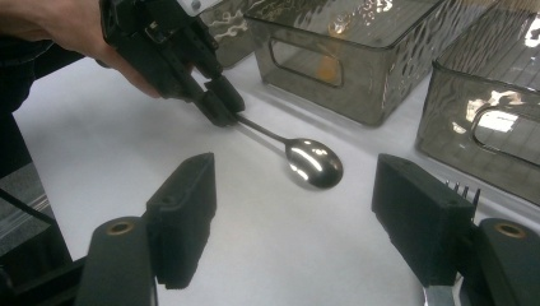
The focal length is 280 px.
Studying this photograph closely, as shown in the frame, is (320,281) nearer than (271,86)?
Yes

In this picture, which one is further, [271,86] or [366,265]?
[271,86]

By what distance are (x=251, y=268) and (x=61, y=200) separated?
201 mm

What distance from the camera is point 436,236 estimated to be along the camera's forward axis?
0.069 m

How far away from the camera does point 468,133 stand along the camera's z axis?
0.572 ft

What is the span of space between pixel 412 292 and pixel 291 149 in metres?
0.127

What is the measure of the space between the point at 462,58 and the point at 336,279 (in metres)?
0.180

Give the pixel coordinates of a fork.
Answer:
(468, 196)

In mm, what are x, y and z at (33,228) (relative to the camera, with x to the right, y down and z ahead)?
(-963, 309, 1122)

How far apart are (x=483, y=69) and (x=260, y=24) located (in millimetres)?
211

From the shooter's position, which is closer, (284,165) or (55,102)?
(284,165)

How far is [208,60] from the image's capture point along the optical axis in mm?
256

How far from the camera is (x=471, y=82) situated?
153mm

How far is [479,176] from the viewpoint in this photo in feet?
0.617

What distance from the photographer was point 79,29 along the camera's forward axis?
8.18 inches

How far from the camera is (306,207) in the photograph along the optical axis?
20.5 centimetres

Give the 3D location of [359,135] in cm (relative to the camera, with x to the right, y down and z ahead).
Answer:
(7.8, -1.5, 24.0)

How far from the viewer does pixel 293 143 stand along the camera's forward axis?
233 mm
